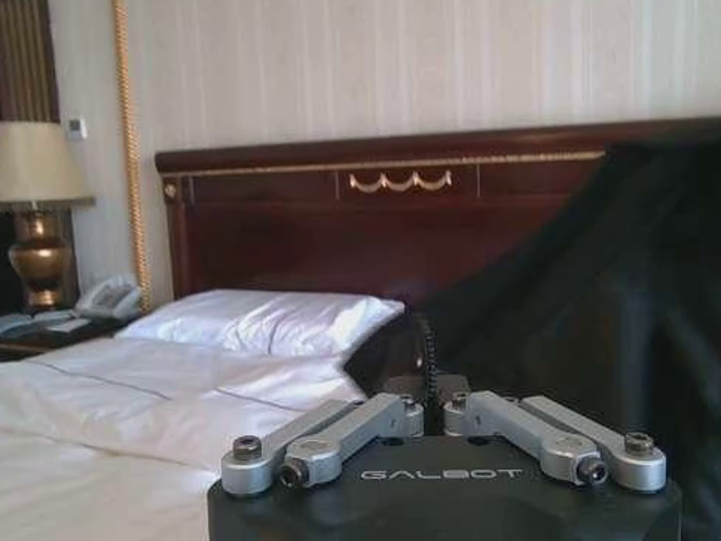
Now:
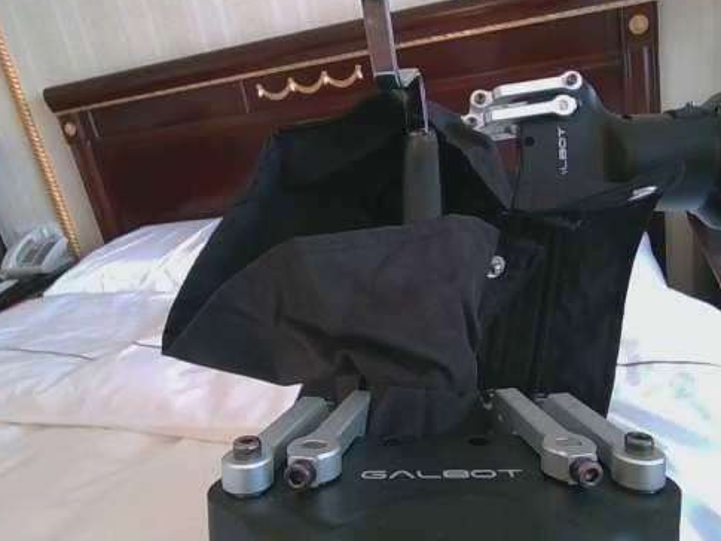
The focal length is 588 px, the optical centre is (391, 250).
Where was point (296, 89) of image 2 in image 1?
[387, 186]
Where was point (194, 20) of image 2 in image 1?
[304, 112]
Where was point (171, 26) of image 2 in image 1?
[283, 114]
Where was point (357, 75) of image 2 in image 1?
[446, 180]
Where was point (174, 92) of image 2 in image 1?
[273, 172]
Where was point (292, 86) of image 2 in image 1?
[383, 182]
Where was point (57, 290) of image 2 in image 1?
[130, 334]
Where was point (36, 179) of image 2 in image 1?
[125, 231]
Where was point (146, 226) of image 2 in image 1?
[219, 290]
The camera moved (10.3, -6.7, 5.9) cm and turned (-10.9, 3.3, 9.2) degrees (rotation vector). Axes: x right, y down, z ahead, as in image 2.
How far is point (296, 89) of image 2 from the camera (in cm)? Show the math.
Match in image 1: (387, 186)
Lens distortion: small
With the camera's turn undone = (387, 186) rotated by (10.9, -3.3, -9.2) degrees = (332, 73)
Disparity in x = 332 - 296 = 36 px
Pixels from centre = 332 - 391 = -59 px
Depth = (focal length * move right - pixels from centre * move ahead) / disparity = (588 * 10.3 - (-59) * 5.9) / 36 = (6056.4 - (-348.1)) / 36 = 6404.5 / 36 = 177.9 cm
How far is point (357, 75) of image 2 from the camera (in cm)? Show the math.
Match in image 1: (446, 180)
Lens distortion: small
With the camera's turn undone = (446, 180) rotated by (10.9, -3.3, -9.2) degrees = (392, 58)
Disparity in x = 392 - 357 = 35 px
Pixels from centre = 392 - 391 = 1 px
Depth = (focal length * move right - pixels from centre * move ahead) / disparity = (588 * 10.3 - 1 * 5.9) / 35 = (6056.4 - 5.9) / 35 = 6050.5 / 35 = 172.9 cm
